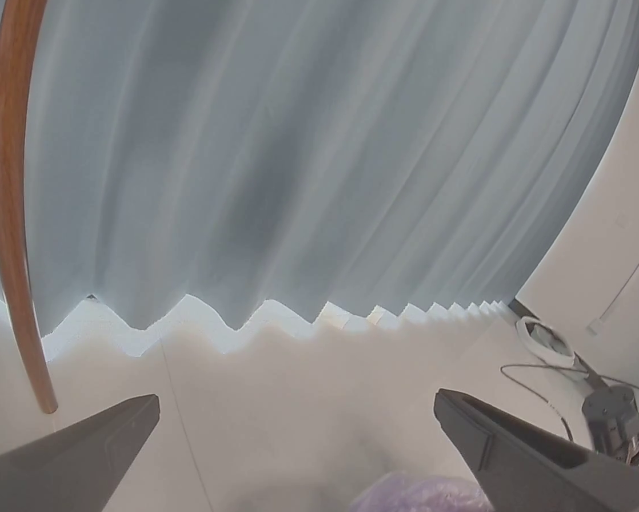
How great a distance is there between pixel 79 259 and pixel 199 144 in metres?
0.265

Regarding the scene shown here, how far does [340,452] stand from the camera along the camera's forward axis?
0.482 meters

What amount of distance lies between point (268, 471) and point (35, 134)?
52.8 cm

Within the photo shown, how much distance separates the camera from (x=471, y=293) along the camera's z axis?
1.291 metres

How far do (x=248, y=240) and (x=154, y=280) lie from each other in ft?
0.542

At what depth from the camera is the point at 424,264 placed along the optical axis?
0.873 m

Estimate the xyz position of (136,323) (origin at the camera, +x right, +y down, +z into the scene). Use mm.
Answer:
(-316, 119, 452)

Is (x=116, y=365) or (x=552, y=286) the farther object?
(x=552, y=286)

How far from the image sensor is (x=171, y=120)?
0.988 ft

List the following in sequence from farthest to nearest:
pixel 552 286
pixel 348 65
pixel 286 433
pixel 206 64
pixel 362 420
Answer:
pixel 552 286 → pixel 362 420 → pixel 286 433 → pixel 348 65 → pixel 206 64

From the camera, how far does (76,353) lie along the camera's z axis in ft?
1.273

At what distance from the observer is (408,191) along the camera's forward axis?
2.240 ft

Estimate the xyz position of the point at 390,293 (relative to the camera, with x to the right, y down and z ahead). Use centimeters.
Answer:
(21.3, 11.3, 88.2)

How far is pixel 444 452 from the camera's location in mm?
574

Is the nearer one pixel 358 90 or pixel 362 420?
pixel 358 90

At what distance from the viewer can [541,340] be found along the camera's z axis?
1.459m

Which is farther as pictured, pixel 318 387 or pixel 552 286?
pixel 552 286

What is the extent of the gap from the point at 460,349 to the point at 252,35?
1.134m

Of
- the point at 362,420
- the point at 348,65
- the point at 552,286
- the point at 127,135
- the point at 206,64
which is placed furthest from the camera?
the point at 552,286

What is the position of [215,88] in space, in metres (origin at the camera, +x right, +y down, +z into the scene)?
(-0.109, -0.181, 0.280)

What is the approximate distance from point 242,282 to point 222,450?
0.921 ft

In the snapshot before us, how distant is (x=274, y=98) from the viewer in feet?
1.321

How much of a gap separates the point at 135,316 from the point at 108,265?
4.03 inches
